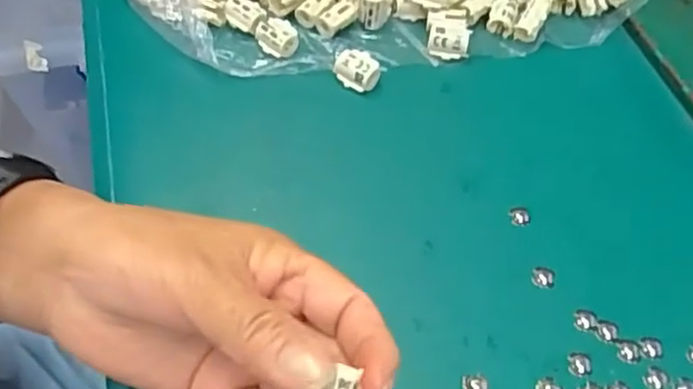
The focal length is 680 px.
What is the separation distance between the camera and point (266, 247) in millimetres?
247

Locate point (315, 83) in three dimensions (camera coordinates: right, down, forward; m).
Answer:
(-0.017, -0.060, 0.367)

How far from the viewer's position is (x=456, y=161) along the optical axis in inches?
13.22

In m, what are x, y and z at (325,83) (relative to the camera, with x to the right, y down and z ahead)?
(-0.012, -0.061, 0.368)

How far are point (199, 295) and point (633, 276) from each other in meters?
0.195

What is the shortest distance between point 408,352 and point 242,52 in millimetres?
194

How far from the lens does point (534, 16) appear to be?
0.379 m

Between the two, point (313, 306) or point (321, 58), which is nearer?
point (313, 306)

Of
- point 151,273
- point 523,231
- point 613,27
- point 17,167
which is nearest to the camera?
point 151,273

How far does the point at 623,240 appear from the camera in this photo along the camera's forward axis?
31.6 cm

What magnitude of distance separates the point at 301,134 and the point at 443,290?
11.6cm

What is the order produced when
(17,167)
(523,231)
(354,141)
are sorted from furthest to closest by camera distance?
1. (354,141)
2. (523,231)
3. (17,167)

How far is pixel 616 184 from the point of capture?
0.334 m

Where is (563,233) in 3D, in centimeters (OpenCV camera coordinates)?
(10.0, 1.8, 31.7)

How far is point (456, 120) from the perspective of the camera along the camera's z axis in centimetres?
35.4

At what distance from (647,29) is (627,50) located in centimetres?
1.7

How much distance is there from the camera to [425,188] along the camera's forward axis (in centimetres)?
32.9

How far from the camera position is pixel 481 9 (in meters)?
0.387

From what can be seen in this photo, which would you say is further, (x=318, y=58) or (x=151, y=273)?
(x=318, y=58)

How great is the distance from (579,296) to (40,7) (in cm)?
93.8

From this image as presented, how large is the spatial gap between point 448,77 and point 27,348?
0.317 metres

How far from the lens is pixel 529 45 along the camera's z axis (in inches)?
15.20

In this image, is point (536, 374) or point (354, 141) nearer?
point (536, 374)
